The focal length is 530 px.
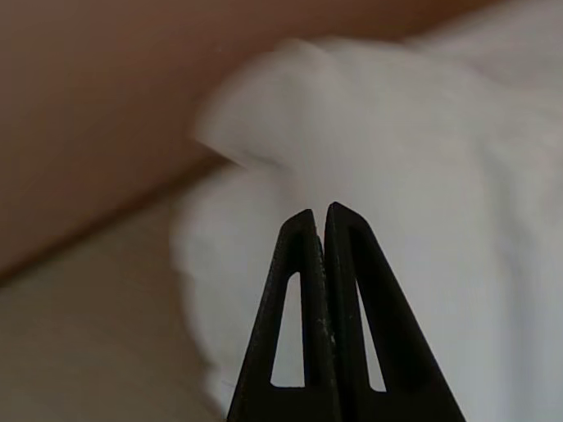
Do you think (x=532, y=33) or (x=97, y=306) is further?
(x=97, y=306)

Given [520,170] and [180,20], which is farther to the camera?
[180,20]

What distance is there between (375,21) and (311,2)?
0.44 m

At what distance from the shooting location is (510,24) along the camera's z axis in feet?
3.55

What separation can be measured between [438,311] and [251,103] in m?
0.41

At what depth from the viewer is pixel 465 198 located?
0.46 m

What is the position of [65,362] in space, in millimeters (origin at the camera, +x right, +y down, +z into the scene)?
(-468, 331, 1139)

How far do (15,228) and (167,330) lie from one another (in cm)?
50.4

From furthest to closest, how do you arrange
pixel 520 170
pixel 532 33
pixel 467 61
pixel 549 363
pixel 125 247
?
pixel 125 247
pixel 532 33
pixel 467 61
pixel 520 170
pixel 549 363

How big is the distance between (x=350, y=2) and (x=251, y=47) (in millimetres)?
517

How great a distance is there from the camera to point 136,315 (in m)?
1.24

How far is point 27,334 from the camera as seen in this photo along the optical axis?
3.960 feet

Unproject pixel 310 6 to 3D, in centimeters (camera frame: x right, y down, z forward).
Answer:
(10.0, -69.8, 189.1)

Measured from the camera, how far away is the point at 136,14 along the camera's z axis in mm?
1393

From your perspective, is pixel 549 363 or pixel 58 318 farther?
pixel 58 318

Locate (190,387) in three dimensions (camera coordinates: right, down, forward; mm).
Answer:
(-185, 364, 1071)

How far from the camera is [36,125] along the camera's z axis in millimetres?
1297

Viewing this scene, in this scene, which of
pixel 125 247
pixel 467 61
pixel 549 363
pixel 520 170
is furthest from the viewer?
pixel 125 247

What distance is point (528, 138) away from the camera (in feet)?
1.75

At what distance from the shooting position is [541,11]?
3.784 feet

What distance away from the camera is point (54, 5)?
1.22 metres

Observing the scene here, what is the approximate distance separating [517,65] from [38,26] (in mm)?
994

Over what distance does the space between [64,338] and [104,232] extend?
1.229 ft
